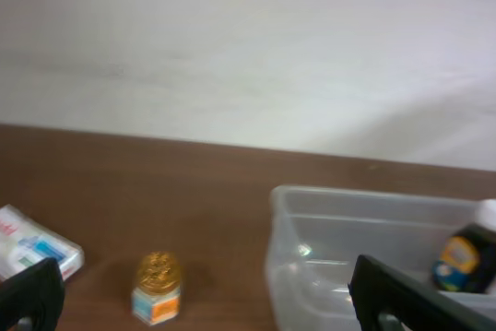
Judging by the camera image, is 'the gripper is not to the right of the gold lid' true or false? false
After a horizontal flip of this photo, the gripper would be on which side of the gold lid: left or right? left
